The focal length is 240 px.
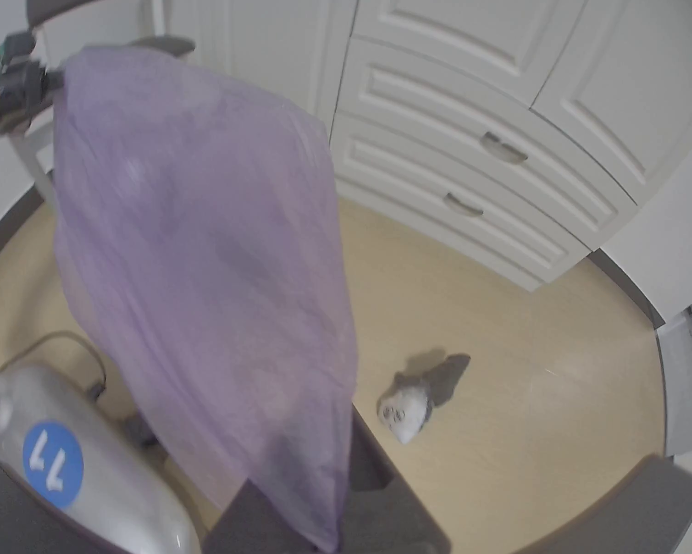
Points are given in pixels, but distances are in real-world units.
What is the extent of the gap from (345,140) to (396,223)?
0.30 m

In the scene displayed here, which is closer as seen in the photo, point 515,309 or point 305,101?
point 305,101

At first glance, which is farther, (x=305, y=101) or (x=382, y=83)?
(x=305, y=101)

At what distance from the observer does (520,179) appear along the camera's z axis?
475mm

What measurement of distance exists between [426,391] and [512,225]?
19.12 inches

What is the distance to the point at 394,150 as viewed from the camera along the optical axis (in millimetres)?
556

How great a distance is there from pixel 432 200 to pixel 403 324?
34.4 centimetres

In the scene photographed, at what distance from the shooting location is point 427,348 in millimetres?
540

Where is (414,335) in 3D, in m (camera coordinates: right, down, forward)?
(0.165, 0.136, 0.550)

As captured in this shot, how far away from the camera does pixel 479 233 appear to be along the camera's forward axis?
639 millimetres

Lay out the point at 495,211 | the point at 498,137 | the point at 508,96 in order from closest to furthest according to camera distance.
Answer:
the point at 508,96, the point at 498,137, the point at 495,211

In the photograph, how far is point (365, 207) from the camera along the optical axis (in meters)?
0.74

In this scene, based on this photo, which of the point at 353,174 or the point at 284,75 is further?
the point at 353,174

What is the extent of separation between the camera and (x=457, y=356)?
1.479 ft

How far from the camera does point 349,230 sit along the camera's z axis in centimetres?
67.6

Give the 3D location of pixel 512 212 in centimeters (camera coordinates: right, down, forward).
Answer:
(43.9, -16.5, 54.7)

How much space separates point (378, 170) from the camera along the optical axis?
616 mm

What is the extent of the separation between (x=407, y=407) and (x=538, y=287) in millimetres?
730

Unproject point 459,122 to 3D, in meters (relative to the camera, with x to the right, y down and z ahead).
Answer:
(0.256, -0.334, 0.442)

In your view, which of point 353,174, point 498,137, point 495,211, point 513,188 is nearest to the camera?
point 498,137

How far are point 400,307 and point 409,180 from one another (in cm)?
33.5

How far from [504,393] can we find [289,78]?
0.97 m

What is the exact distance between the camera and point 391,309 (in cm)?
57.2
